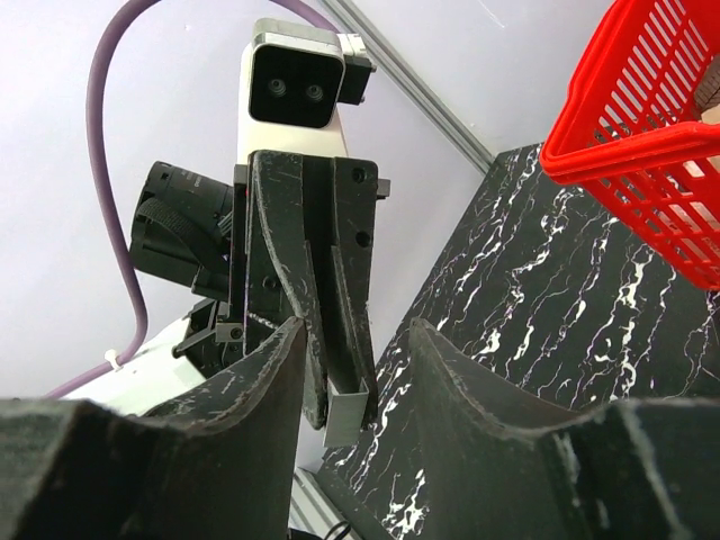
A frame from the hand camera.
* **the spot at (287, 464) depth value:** 10.8 cm
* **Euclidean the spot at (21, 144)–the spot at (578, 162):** 71.5 cm
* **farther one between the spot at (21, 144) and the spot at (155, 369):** The spot at (21, 144)
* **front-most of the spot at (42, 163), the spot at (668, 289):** The spot at (668, 289)
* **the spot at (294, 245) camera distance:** 18.6 cm
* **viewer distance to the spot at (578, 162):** 33.8 cm
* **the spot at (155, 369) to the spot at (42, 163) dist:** 50.9 cm
